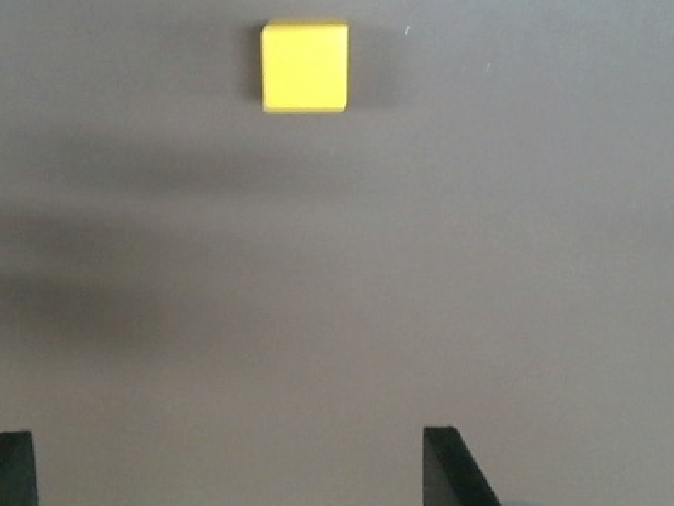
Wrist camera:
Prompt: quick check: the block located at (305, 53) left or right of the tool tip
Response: right

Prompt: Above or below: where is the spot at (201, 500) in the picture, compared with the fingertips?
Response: below

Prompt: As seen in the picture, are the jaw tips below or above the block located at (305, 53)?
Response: below

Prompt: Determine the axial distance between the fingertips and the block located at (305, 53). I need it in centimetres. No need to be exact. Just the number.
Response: 24

